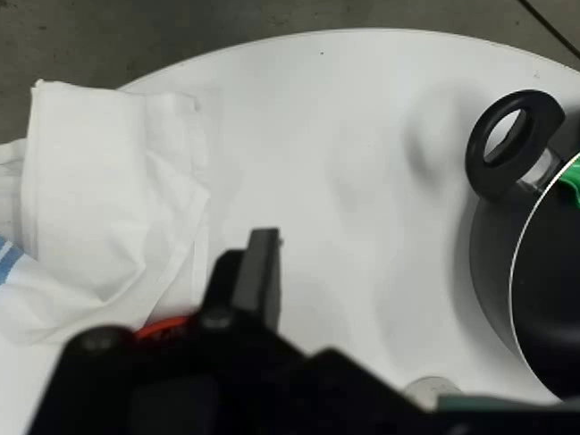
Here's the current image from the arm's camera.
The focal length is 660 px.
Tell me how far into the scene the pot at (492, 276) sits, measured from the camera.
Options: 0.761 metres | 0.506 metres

0.506 metres

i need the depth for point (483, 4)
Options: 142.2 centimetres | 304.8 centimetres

142.2 centimetres

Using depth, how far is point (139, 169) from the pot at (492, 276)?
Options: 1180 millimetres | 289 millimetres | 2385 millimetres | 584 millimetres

289 millimetres

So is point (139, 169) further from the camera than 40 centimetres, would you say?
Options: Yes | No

Yes

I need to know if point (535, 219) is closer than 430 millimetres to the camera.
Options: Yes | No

No

